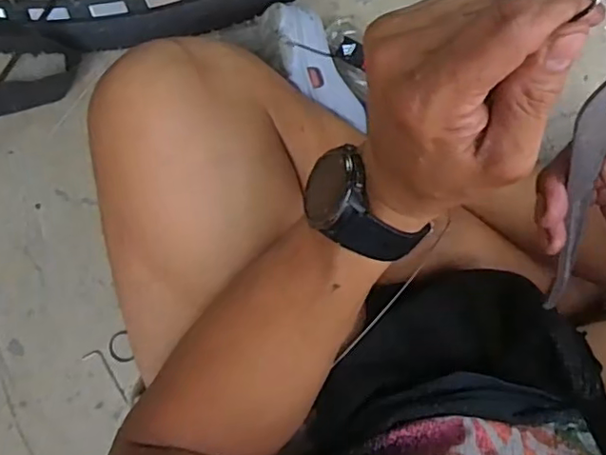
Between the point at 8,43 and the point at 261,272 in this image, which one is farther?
the point at 8,43

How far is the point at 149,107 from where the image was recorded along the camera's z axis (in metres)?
0.367

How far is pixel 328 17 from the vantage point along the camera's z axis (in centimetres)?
61.9

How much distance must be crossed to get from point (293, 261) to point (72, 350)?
42.3cm

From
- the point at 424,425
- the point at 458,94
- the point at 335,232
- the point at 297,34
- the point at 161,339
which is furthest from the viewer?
the point at 297,34

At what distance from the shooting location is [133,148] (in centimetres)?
37.0

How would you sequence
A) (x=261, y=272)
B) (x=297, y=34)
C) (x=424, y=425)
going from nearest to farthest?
(x=261, y=272) → (x=424, y=425) → (x=297, y=34)

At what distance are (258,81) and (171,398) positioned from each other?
0.219m

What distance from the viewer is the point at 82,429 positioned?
0.659m

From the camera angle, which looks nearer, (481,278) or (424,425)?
(424,425)

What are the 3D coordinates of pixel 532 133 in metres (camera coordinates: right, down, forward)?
(0.094, -0.038, 0.223)

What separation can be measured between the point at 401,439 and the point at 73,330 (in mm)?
410

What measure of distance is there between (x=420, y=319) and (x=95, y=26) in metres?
0.430

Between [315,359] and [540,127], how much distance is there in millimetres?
197

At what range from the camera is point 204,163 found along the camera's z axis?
0.381 metres

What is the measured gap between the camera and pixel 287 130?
1.334ft

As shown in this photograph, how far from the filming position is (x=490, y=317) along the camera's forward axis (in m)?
0.439

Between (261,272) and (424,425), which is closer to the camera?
(261,272)

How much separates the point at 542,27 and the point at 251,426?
10.65 inches

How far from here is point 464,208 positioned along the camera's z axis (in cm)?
52.1

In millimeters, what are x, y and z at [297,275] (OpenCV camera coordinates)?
(-2, 27, 327)

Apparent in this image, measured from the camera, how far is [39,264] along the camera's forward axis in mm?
653

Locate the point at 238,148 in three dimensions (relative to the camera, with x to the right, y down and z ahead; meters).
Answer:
(-0.044, -0.055, 0.391)
